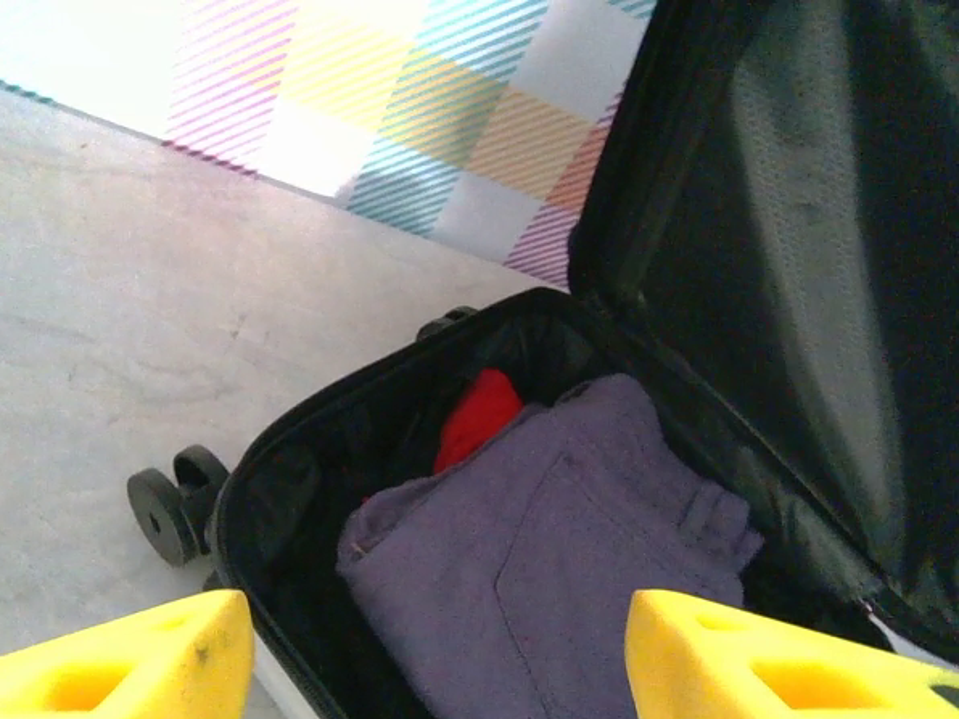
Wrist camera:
Prompt: To move the suitcase at (277, 491) toward the frame edge it is already nearest, should the wrist yaw right or left?
Response: Right.

Prompt: Moving the suitcase at (277, 491) away from the photo's centre by pulling: which side is the puller on, right or left?
Response: Left.

